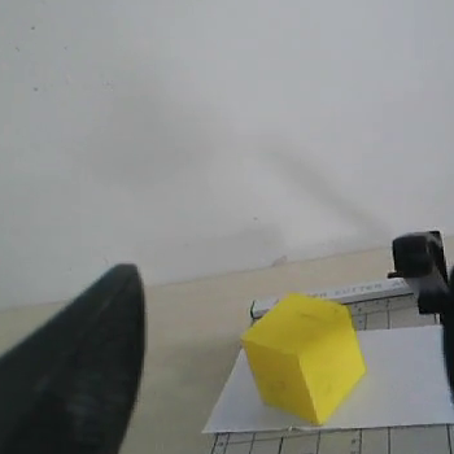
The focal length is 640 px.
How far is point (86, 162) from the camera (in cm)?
77.5
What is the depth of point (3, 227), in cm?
82.9
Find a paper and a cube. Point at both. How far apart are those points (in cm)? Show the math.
Paper: pixel (401, 391), depth ≈ 47.7 cm
Cube: pixel (304, 354), depth ≈ 45.2 cm
Gap across the image ≈ 8.0 cm
Depth gap = 47.7 − 45.2 = 2.5 cm
Distance = √(gap across the image² + depth gap²) = √(8.0² + 2.5²) = 8.4 cm
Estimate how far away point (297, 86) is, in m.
0.699
